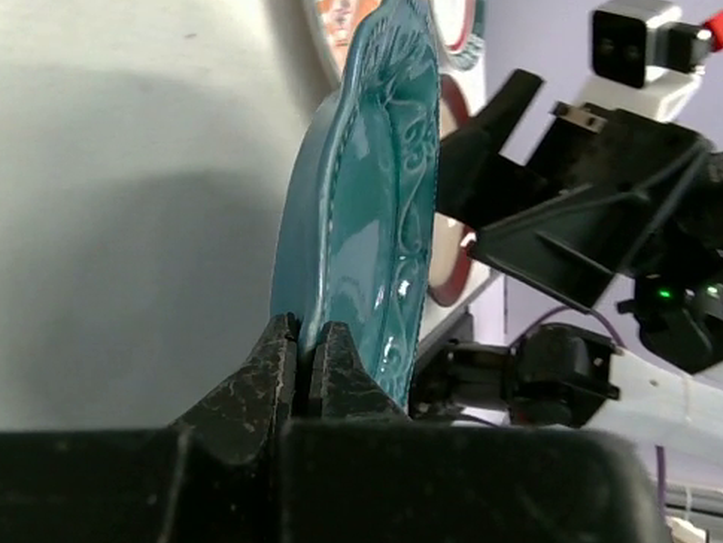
Distance to the point at (193, 152) exceeds distance to the point at (103, 402) by how much?

3.9 centimeters

Distance to the point at (582, 299) exceeds distance to the point at (66, 117) by how much?

11.3 centimeters

Distance to the point at (665, 9) exceeds distance to the point at (206, 46) by how much?

5.9 centimeters

What is the direct line distance between the point at (665, 9) and the point at (66, 117)?

29.8 centimeters

In this picture, how far from the camera is the point at (345, 282)?

22.6 centimeters

What distance separates the point at (206, 46) from the point at (345, 282)?

12.3 centimeters

